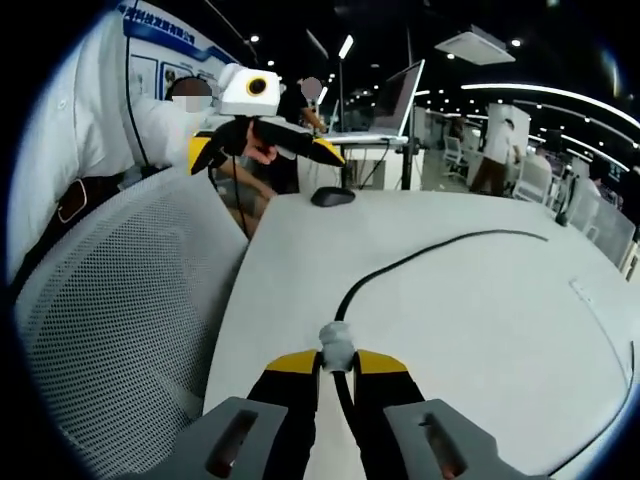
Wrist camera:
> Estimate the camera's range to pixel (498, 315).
18.4 cm.
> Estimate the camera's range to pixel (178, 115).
20.8 cm.
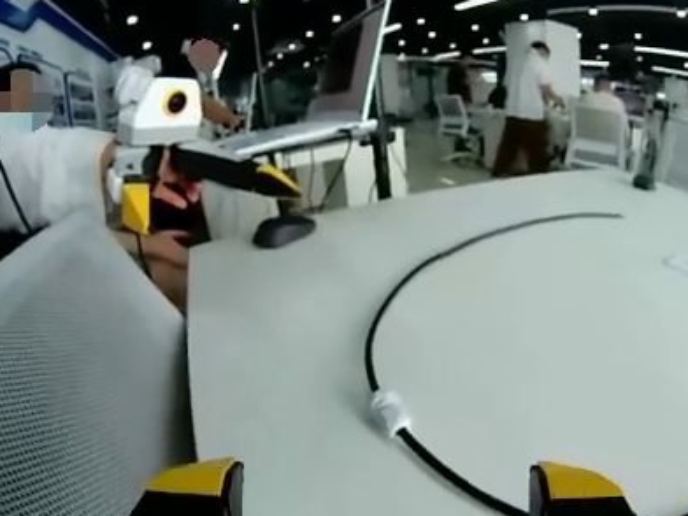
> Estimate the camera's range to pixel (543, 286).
35.7 cm.
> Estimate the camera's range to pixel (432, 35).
474.4 cm.
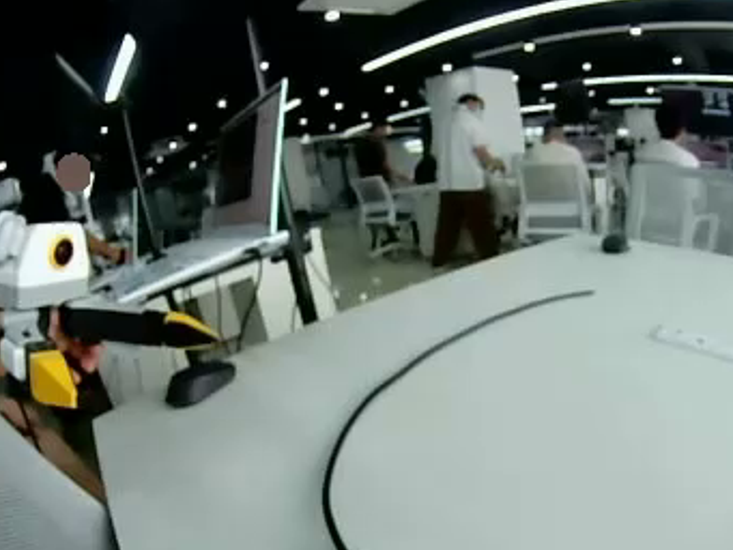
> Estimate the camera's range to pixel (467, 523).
25.1 cm.
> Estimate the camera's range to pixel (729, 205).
87.6 cm.
